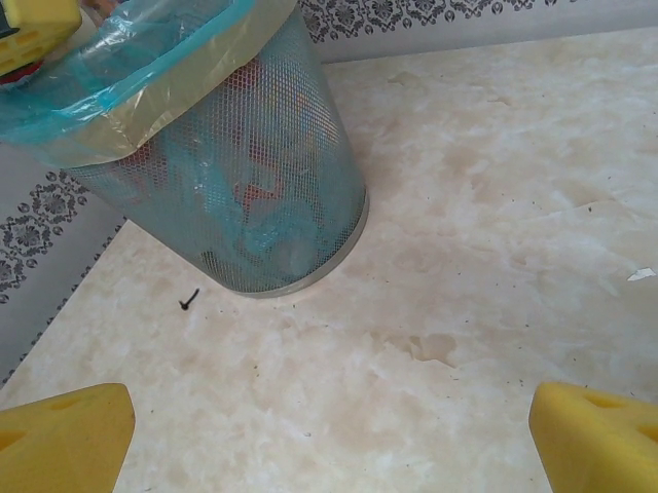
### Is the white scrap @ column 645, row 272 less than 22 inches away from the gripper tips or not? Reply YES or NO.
YES

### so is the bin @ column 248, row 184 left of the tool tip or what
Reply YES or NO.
YES

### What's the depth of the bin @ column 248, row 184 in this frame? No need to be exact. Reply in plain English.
12 inches or so.

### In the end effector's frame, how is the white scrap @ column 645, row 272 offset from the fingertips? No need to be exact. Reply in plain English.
It's 10 inches to the right, 3 inches down and 8 inches forward.

